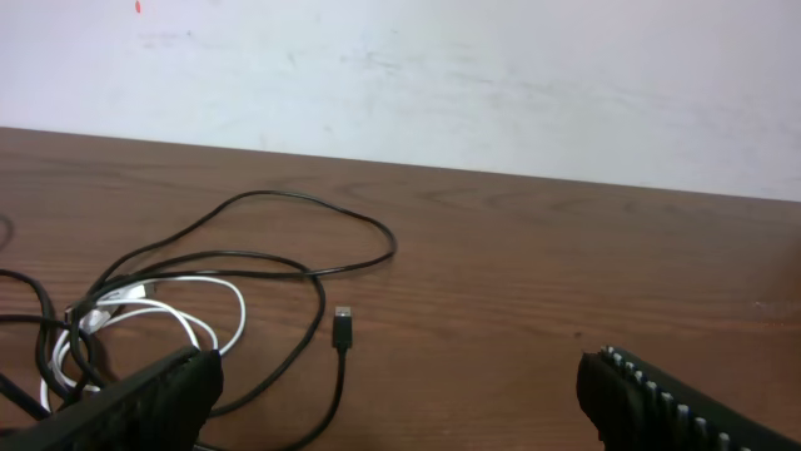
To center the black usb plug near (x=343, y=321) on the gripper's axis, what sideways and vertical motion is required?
The gripper should go 48mm left and 141mm down.
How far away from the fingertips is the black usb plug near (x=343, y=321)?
Close to 241mm.
